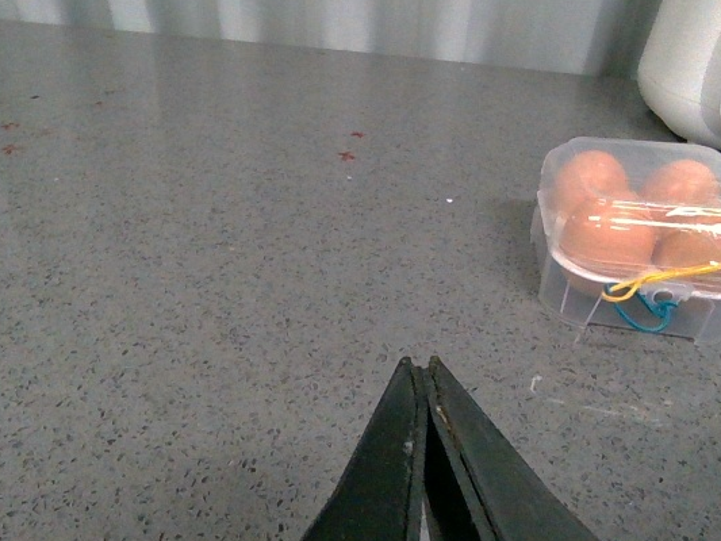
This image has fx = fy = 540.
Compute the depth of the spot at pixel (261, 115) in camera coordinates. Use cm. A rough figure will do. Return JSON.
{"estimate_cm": 50}
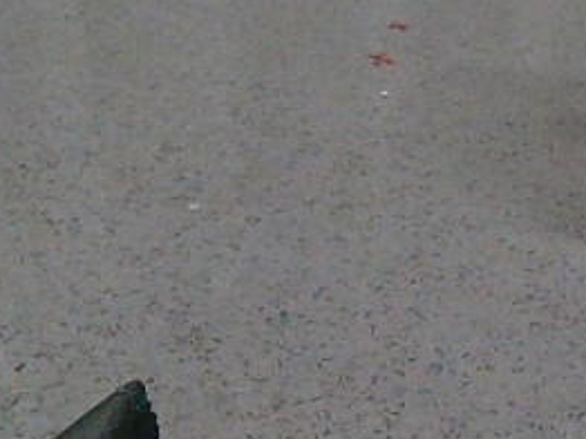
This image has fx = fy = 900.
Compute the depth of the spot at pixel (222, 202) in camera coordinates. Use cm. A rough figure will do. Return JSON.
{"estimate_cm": 33}
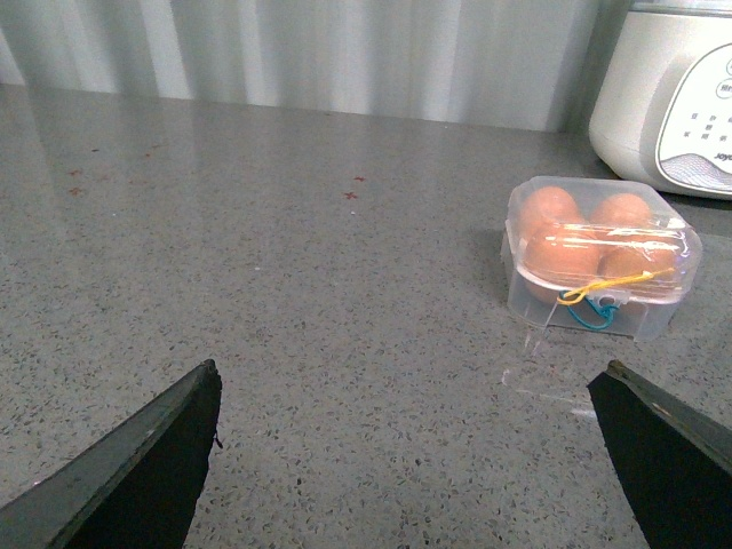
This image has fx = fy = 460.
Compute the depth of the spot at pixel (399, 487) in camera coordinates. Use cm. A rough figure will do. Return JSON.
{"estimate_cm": 19}
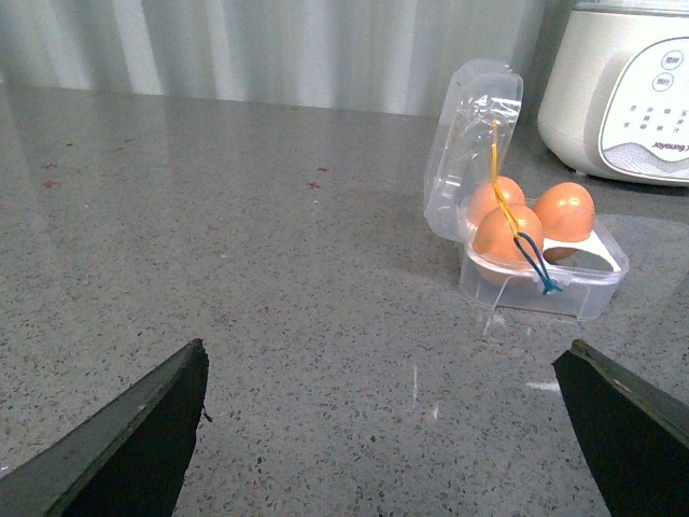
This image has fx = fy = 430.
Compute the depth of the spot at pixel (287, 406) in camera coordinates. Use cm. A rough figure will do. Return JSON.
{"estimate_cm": 21}
